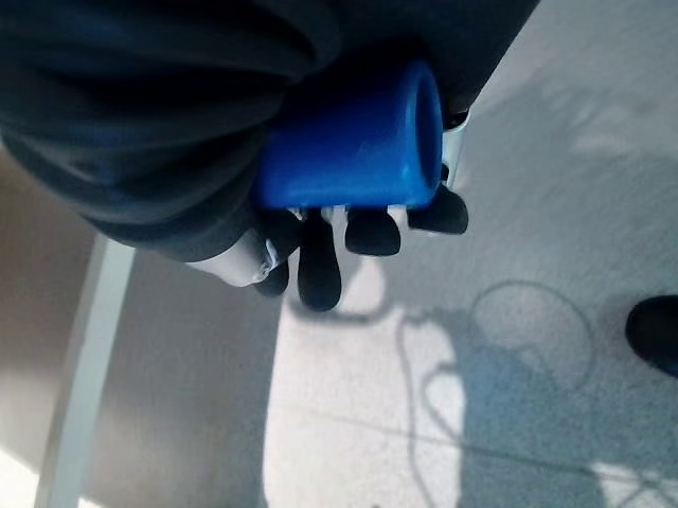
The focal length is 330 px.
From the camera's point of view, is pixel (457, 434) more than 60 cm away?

No.

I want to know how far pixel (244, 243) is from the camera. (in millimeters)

97 mm.

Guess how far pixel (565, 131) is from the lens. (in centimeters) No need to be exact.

39 cm.

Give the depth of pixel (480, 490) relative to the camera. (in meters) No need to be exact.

0.35 m.

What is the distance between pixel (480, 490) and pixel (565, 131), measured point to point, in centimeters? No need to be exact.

41 cm.

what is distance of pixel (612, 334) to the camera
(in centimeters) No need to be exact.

34 cm.

